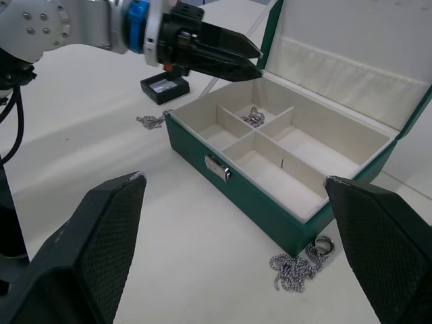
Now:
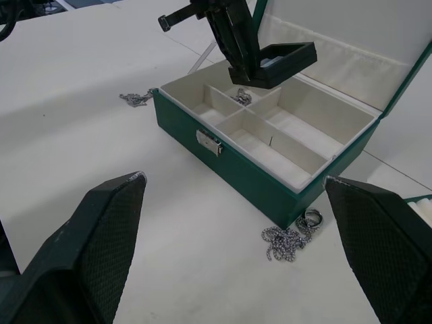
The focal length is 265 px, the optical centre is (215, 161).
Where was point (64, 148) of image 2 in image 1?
[83, 171]
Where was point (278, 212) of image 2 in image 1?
[286, 239]
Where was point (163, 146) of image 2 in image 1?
[175, 169]
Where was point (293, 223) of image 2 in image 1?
[303, 251]
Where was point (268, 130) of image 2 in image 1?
[279, 152]
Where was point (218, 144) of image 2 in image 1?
[225, 170]
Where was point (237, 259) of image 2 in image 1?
[244, 288]
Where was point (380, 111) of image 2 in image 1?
[397, 131]
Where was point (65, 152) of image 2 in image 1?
[84, 175]
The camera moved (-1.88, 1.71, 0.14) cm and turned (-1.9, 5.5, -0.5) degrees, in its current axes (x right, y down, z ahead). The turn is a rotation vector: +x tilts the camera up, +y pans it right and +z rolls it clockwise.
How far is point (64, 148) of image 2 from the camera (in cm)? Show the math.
Same point in image 1: (83, 171)
Lens distortion: small
Corrected for the turn = (83, 171) rotated by (1.9, -5.5, 0.5) degrees = (50, 161)
Shift in x = 50 - 64 = -14 px
Pixels from centre = 50 - 215 = -165 px
Depth = (focal length * move right - pixels from centre * move ahead) / shift = (265 * (-1.88) - (-165) * 0.14) / (-14) = (-498.2 - (-23.1)) / (-14) = -475.1 / (-14) = 33.9 cm
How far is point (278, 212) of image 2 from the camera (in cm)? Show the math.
Same point in image 1: (286, 239)
Lens distortion: small
Corrected for the turn = (286, 239) rotated by (1.9, -5.5, 0.5) degrees = (258, 229)
Shift in x = 258 - 278 = -20 px
Pixels from centre = 258 - 215 = 43 px
Depth = (focal length * move right - pixels from centre * move ahead) / shift = (265 * (-1.88) - 43 * 0.14) / (-20) = (-498.2 - 6.02) / (-20) = -504.22 / (-20) = 25.2 cm
